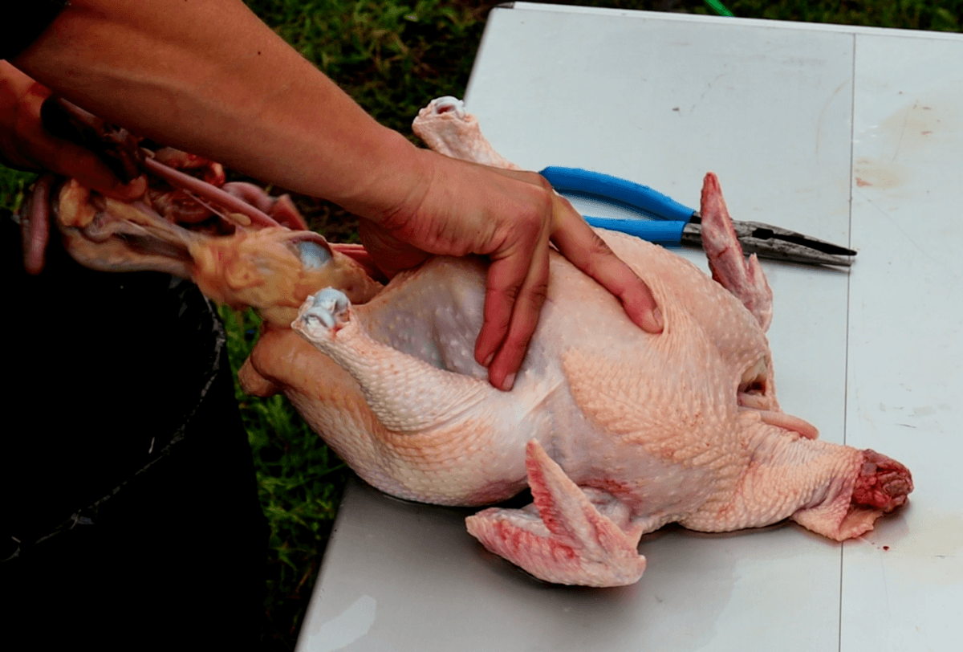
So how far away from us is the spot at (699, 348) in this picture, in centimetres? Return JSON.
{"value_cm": 83.0}
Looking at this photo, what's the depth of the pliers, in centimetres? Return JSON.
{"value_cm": 100.4}
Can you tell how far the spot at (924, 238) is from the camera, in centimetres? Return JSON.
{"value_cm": 99.7}
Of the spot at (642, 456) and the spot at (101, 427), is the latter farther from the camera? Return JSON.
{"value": true}
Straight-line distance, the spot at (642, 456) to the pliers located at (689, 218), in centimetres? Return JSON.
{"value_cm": 25.1}
